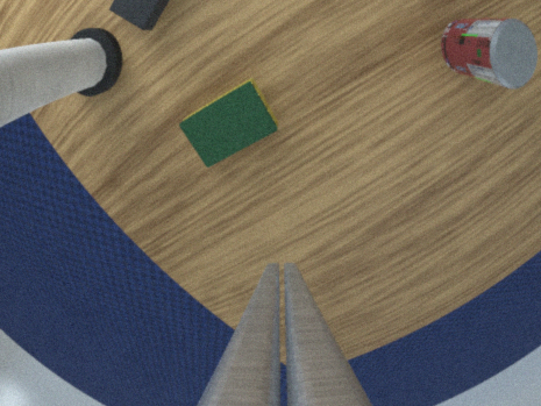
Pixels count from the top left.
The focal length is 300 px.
**How far to go forward till I'm level with the sponge located at (229, 123)?
A. 113 millimetres
B. 246 millimetres**
B.

**does the gripper need to shift left to line up with the sponge located at (229, 123)
A. Yes
B. No**
A.

**What's the range from the camera to the can located at (491, 50)?
A. 322 millimetres
B. 224 millimetres**
B.

